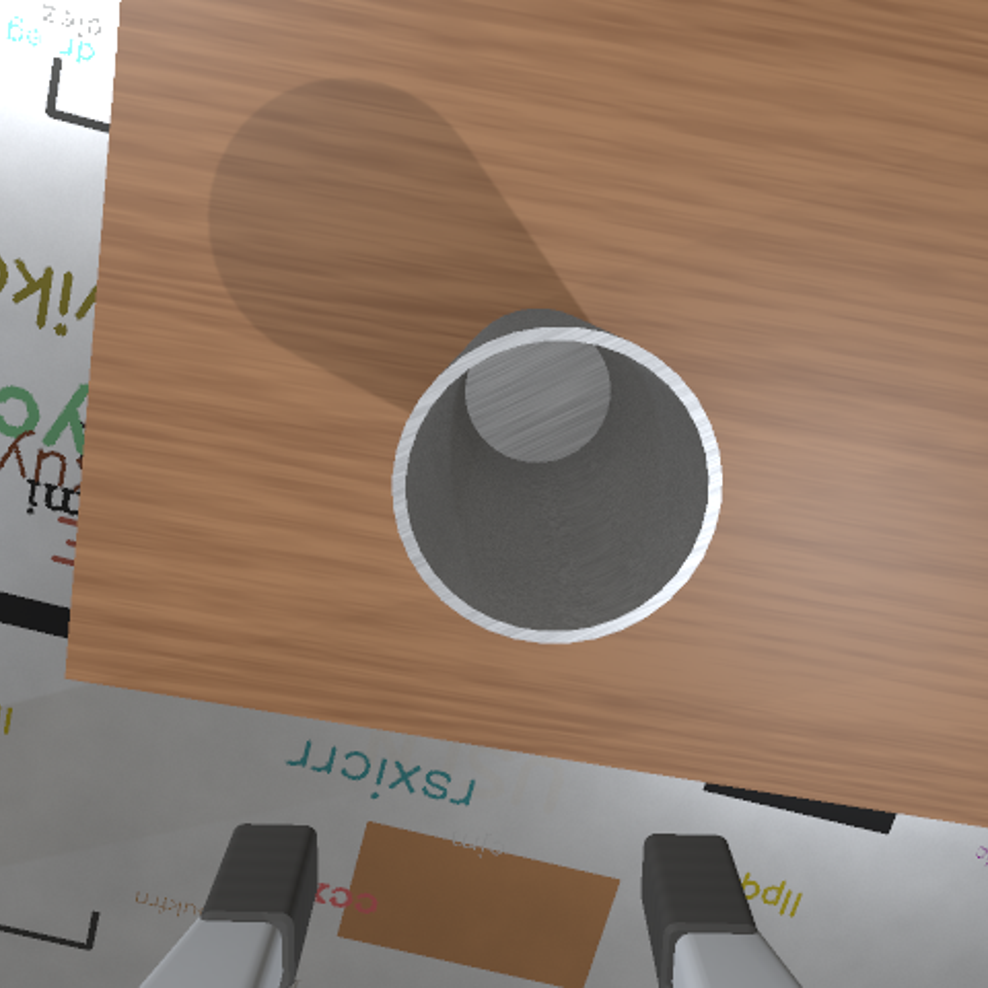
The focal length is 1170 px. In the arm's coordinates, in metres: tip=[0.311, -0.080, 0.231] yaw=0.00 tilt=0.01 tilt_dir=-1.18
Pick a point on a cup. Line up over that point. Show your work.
Cup: pixel (556, 480)
Where the gripper would land: (487, 384)
Error right in the image: about 0.022 m
Error up in the image: about -0.026 m
Image right, in the arm's axes = (cos(yaw), sin(yaw)) = (cos(0.00), sin(0.00)) = (1.000, 0.000)
Image up, in the arm's axes = (-sin(yaw), cos(yaw)) = (0.000, 1.000)
Move = error right * image right + error up * image up = 0.022 * (1.000, 0.000) + (-0.026) * (0.000, 1.000) = (0.022, -0.026) m
Goal = tip + move = (0.311, -0.080) + (0.022, -0.026) = (0.333, -0.106) m
Distance to move = sqrt(0.022^2 + (-0.026)^2) = 0.034 m
Lined up before the move (within 0.02 m)? 0.034 >= 0.02, so no
